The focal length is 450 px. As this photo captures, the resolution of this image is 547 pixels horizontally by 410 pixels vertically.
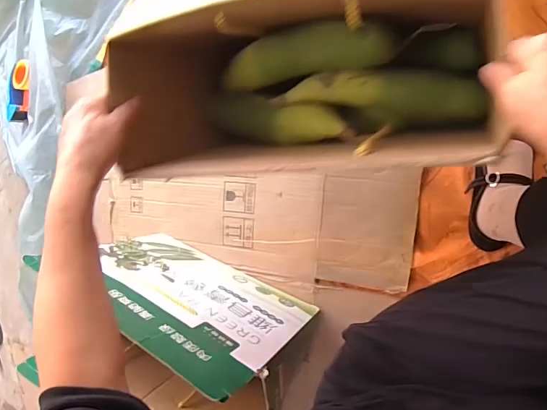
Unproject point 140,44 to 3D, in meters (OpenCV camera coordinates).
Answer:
(-0.138, -0.159, 0.407)

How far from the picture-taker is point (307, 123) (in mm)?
497

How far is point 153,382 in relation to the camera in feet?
2.060

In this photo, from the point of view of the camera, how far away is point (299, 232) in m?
0.761

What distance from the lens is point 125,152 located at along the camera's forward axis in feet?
1.366

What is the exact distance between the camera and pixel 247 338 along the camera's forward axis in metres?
0.568

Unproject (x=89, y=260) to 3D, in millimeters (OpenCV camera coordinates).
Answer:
(-158, 40, 351)

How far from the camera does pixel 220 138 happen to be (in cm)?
57.3

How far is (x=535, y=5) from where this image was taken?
1.889 feet

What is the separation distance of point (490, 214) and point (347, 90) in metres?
0.272

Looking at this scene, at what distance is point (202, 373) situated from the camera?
1.492ft

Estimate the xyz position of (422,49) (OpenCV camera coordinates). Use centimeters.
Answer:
(15.2, -17.5, 44.5)

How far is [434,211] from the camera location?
67.5 cm
